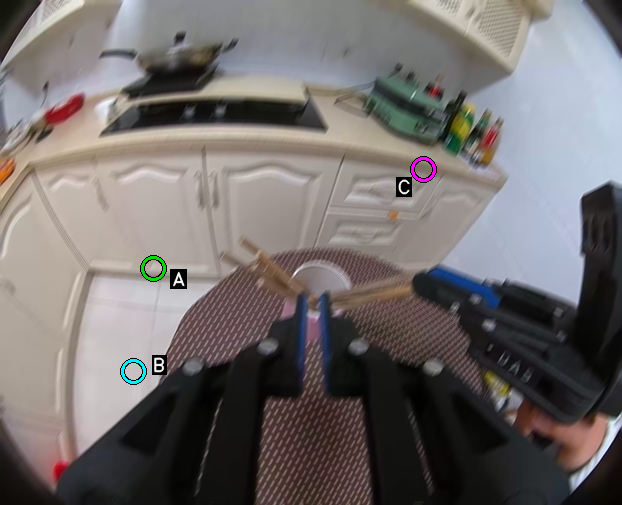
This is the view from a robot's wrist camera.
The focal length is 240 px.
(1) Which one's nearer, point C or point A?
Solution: point C
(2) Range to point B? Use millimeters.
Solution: approx. 710 mm
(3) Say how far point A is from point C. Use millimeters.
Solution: approx. 1211 mm
